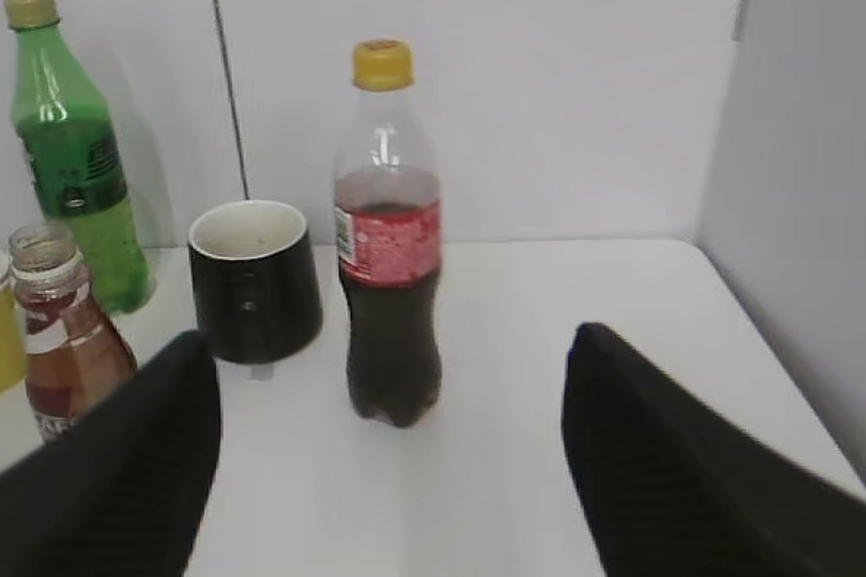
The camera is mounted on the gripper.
Prompt: If the robot must leave behind whichever item appears nearer the bottom of the photo, which of the black mug or the cola bottle @ <387, 189> does it take?
Response: the cola bottle

Prompt: Rejecting the object shown higher in the frame, which of the cola bottle @ <387, 189> or the black mug would be chosen?
Response: the black mug

Prompt: Turning the camera which way, right or left, would succeed in moving the black mug toward the centre of the frame?
Response: left

Prompt: If you guide a person facing the camera toward the black mug by clock directions, with 12 straight ahead, is it closer to 3 o'clock or 9 o'clock?
Response: 3 o'clock

